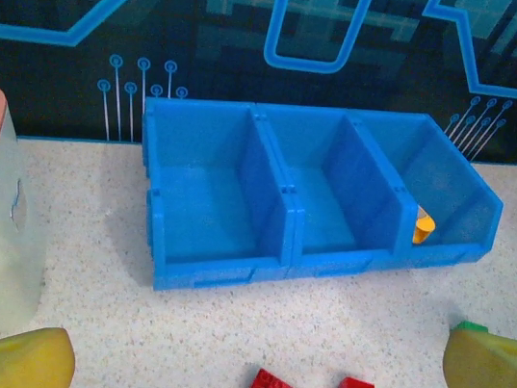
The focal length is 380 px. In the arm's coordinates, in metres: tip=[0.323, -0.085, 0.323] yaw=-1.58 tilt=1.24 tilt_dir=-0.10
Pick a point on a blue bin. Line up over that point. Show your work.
Blue bin: at (222, 266)
Going straight down, the gripper lands: below the image
Offset right in the image ≈ 0.021 m
Offset up in the image ≈ 0.198 m
Image right, in the arm's axes = (cos(yaw), sin(yaw)) = (cos(-1.58), sin(-1.58)) = (-0.009, -1.000)
Image up, in the arm's axes = (-sin(yaw), cos(yaw)) = (1.000, -0.009)
Move = offset right × image right + offset up × image up = 0.021 × (-0.009, -1.000) + 0.198 × (1.000, -0.009) = (0.198, -0.023) m
Target = tip + move = (0.323, -0.085) + (0.198, -0.023) = (0.521, -0.108) m
Length of the move = √(0.198² + (-0.023)²) = 0.199 m
Already lined up (within 0.02 m)? 0.199 ≥ 0.02, so no
